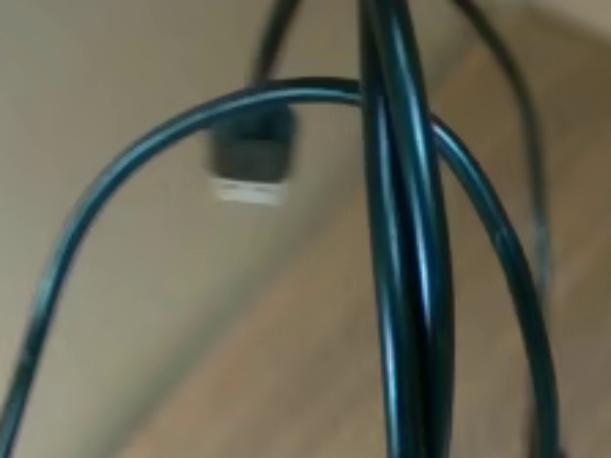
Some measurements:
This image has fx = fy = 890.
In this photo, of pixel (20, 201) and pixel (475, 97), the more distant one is pixel (475, 97).
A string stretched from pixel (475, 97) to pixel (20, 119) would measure 301 mm.
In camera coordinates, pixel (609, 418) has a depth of 469 mm.
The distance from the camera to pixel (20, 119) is 513 mm.
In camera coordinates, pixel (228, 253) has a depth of 645 mm.
